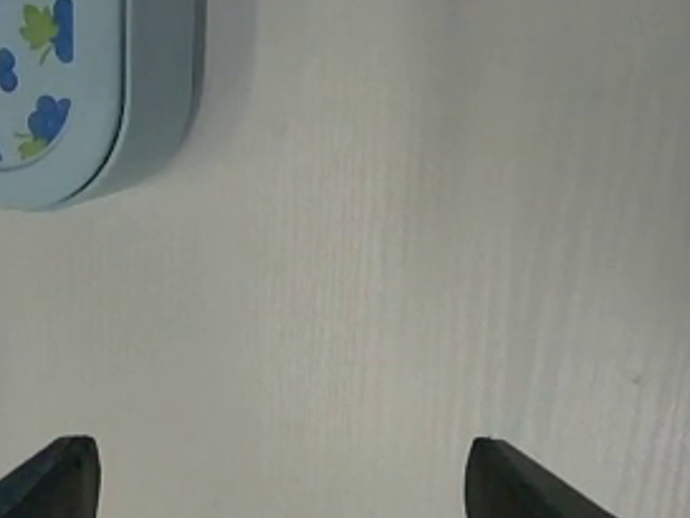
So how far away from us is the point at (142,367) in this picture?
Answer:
I'd say 13.5in.
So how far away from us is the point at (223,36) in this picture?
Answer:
I'd say 12.1in.
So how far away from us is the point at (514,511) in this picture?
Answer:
I'd say 4.7in.
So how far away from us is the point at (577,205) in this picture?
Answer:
I'd say 10.9in.
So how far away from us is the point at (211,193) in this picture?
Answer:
I'd say 12.6in.
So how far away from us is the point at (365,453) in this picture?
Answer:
I'd say 12.5in.
